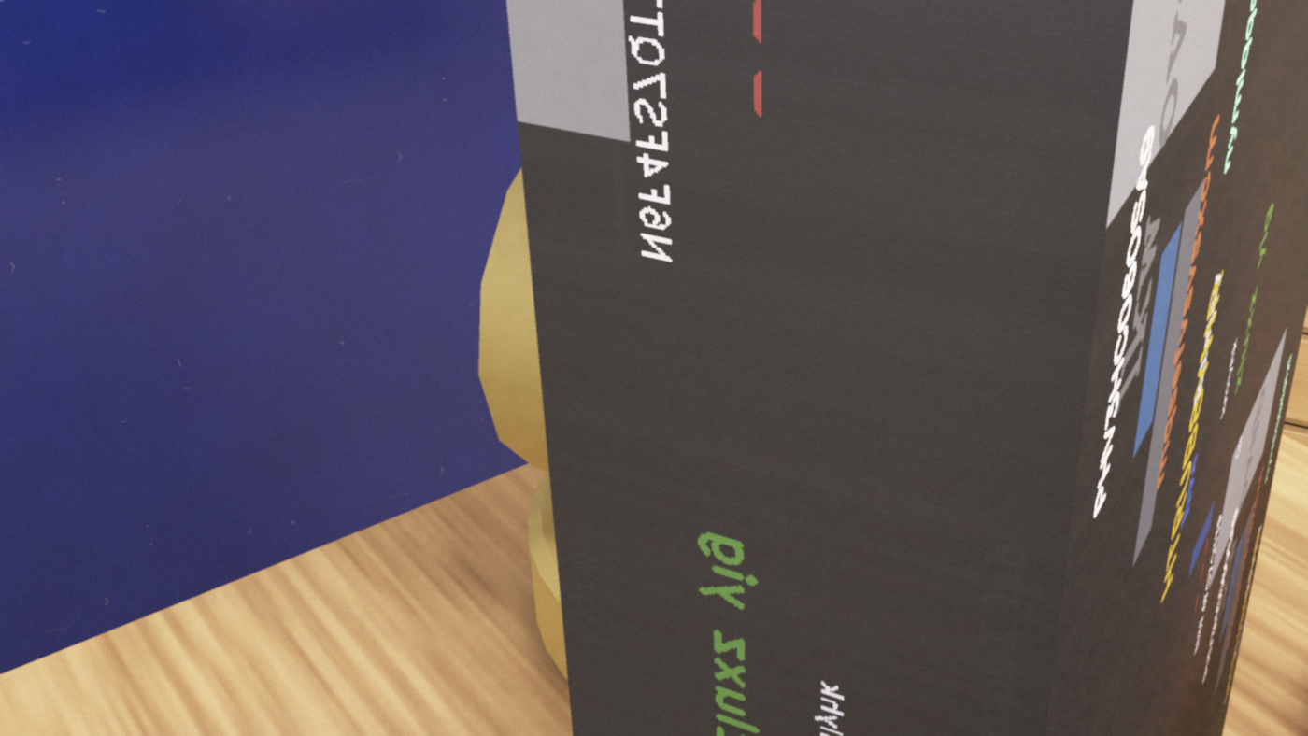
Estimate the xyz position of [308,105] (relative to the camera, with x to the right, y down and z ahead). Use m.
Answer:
(-0.148, -0.113, 0.678)

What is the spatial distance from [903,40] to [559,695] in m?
0.33

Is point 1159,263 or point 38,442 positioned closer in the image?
point 1159,263

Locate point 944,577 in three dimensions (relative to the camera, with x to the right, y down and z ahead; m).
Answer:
(0.027, 0.020, 0.148)

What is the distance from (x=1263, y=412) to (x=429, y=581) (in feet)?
0.88

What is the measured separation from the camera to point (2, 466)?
26.29 inches

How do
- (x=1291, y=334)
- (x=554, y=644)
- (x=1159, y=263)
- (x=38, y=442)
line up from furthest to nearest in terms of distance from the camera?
(x=38, y=442)
(x=554, y=644)
(x=1291, y=334)
(x=1159, y=263)

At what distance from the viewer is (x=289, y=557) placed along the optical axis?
772 millimetres

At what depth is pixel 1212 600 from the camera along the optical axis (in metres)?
0.27

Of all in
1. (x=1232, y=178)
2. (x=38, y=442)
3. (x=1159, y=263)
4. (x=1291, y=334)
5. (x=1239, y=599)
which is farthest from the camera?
(x=38, y=442)

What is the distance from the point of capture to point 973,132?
0.12 metres

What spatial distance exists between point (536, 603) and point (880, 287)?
321 millimetres

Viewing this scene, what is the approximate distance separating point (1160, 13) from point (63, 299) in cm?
60.0

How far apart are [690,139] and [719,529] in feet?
0.14

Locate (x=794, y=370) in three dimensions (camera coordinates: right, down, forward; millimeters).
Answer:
(13, 0, 145)

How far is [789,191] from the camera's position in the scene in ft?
0.45

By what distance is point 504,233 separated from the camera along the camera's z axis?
392 millimetres

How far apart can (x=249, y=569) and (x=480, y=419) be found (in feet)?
0.44

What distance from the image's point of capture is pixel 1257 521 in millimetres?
320

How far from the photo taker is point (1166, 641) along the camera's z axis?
224 millimetres

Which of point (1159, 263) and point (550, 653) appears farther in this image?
point (550, 653)

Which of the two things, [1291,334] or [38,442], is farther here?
[38,442]

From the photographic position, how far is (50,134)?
621 mm
